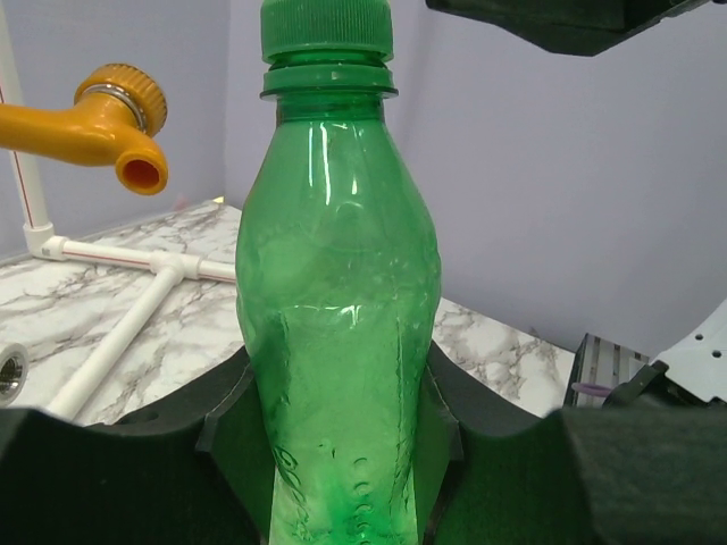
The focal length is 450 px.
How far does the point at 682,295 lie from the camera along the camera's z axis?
2.006ft

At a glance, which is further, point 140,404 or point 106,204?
point 106,204

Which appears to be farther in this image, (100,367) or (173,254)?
(173,254)

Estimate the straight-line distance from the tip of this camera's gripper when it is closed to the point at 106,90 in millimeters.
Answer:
168

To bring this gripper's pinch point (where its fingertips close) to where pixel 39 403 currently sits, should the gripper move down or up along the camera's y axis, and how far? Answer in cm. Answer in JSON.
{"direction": "down", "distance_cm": 9.9}

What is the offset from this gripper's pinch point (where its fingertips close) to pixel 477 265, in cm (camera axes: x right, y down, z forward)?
(18.9, -4.0, 58.6)

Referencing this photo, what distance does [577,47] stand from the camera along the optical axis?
0.16 meters

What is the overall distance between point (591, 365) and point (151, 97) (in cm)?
62.6

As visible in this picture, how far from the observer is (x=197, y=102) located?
2.584ft

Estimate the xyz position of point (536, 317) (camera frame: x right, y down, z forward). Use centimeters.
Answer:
(27.4, 6.4, 72.0)

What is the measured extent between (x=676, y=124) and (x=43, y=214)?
831 mm

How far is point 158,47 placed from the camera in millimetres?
680

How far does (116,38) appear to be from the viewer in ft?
2.03

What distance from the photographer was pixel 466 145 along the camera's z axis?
675mm

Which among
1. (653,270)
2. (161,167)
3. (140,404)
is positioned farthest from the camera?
(653,270)

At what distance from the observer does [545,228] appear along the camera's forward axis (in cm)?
66.4

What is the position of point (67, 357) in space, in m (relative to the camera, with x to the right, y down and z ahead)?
(-0.320, 0.084, 0.470)

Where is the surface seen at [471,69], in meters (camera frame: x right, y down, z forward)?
(0.149, -0.297, 0.631)

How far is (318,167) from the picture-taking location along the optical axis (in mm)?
93

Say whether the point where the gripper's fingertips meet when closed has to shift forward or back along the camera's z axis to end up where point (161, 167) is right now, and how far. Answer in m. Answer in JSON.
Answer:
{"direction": "forward", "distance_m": 0.037}

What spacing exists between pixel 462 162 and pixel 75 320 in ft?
1.86

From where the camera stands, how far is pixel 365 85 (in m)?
0.09

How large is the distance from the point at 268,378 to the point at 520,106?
24.78 inches

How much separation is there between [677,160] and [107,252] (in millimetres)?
771

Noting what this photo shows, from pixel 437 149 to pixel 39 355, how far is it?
1.920ft

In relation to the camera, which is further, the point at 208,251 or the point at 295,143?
the point at 208,251

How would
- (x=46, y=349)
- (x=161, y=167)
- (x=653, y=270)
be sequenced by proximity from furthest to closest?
1. (x=653, y=270)
2. (x=46, y=349)
3. (x=161, y=167)
